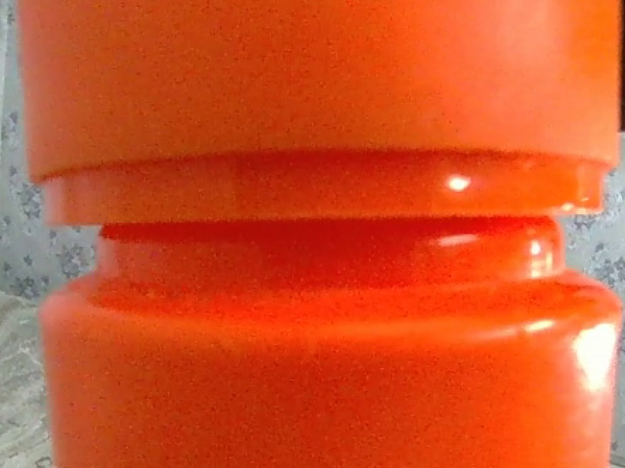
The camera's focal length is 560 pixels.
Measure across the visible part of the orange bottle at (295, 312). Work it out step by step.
Actual size ≈ 5.8 cm
Endpoints: (43, 312), (618, 312)
Size in the image = 618 - 43 = 575 px
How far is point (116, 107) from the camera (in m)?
0.048
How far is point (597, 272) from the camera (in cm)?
65.0
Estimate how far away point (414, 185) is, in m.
0.048
